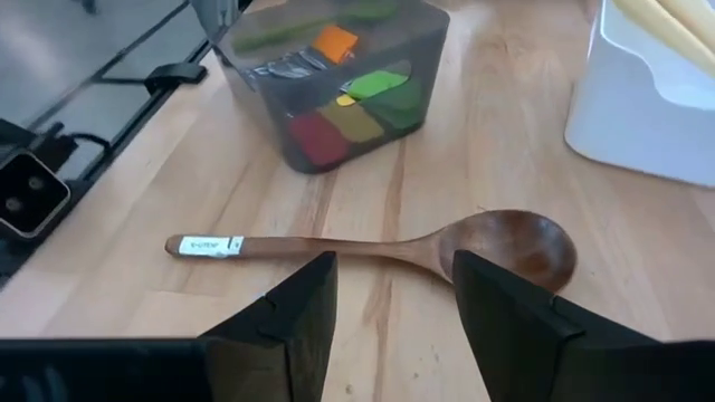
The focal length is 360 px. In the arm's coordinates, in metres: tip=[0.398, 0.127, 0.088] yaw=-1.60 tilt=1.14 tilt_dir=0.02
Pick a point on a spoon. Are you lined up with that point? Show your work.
Spoon: pixel (385, 249)
Spot straight below the gripper: (400, 370)
Offset right in the picture ~ -0.004 m
Offset up in the picture ~ 0.063 m
Picture right, in the arm's axes = (cos(yaw), sin(yaw)) = (cos(-1.60), sin(-1.60)) = (-0.029, -1.000)
Picture up, in the arm's axes = (-sin(yaw), cos(yaw)) = (1.000, -0.029)
Move = offset right * picture right + offset up * picture up = -0.004 * (-0.029, -1.000) + 0.063 * (1.000, -0.029) = (0.063, 0.002) m
Goal = tip + move = (0.398, 0.127) + (0.063, 0.002) = (0.461, 0.129) m
Distance to move = sqrt(0.063**2 + 0.002**2) = 0.063 m
Lined up (within 0.02 m)? 0.063 >= 0.02, so no
